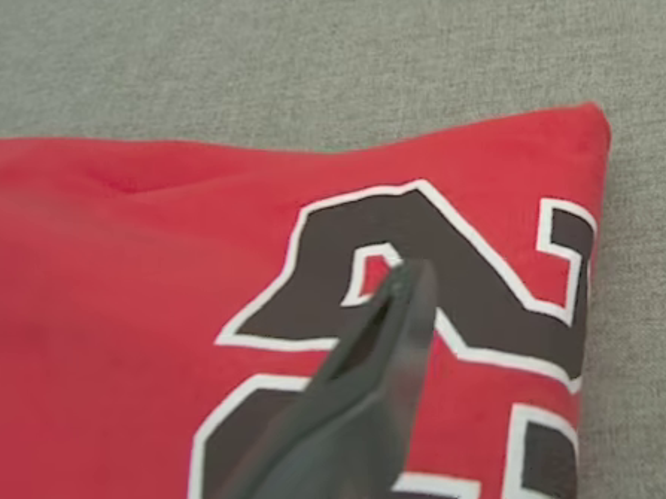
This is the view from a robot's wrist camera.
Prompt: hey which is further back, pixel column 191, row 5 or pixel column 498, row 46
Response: pixel column 191, row 5

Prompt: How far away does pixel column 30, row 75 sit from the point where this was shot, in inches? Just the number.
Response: 12.1

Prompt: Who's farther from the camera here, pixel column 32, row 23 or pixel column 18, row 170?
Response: pixel column 32, row 23

